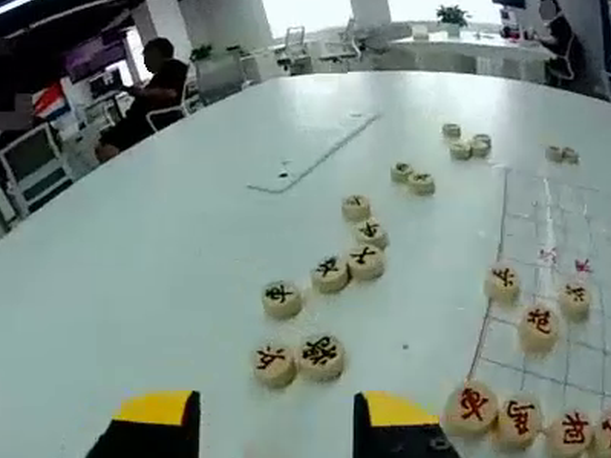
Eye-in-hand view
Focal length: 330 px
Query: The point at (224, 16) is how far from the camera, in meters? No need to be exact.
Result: It's 4.90 meters away.
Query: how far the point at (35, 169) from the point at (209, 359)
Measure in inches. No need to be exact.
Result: Best guess: 95 inches.
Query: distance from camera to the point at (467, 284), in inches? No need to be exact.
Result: Its depth is about 8 inches.
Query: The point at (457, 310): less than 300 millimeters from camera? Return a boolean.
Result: true
